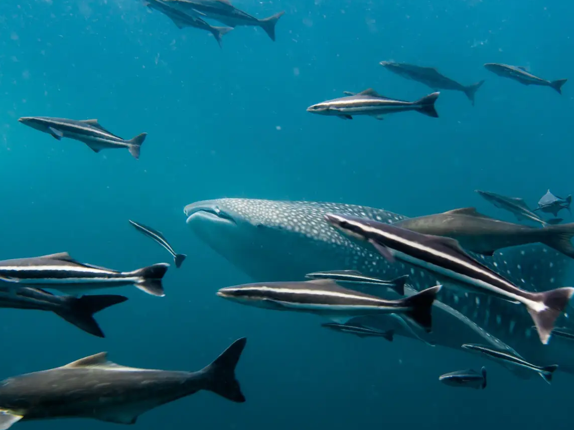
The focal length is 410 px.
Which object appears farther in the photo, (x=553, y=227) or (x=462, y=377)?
(x=462, y=377)

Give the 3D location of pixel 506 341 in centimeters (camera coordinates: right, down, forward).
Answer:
(366, 212, 655)

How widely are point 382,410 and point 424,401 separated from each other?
1.78 meters

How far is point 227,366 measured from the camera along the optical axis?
245 centimetres

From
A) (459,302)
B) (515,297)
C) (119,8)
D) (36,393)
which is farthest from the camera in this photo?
(119,8)

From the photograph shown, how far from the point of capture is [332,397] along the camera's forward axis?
56.5 feet

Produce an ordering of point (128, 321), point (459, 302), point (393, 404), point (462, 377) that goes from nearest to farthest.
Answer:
1. point (462, 377)
2. point (459, 302)
3. point (393, 404)
4. point (128, 321)

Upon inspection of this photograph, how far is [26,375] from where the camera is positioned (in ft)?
8.08

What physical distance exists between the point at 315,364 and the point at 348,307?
19.0 metres

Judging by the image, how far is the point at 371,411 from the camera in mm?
15703

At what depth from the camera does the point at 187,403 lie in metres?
18.0

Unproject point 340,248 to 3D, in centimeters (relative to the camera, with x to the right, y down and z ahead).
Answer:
(87, 55, 657)

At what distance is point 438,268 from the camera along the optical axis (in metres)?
1.90

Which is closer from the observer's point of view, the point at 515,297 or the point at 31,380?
the point at 515,297

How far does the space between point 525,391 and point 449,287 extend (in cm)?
1902

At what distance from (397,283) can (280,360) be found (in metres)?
19.2

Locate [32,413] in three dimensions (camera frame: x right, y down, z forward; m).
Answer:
(-1.34, 1.06, 2.24)

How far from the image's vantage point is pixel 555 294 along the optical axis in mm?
1905

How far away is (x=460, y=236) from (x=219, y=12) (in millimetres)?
7370

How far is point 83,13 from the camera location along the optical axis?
1258 inches

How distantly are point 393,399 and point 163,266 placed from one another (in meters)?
16.2

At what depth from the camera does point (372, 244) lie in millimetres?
2029

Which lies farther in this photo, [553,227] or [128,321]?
[128,321]
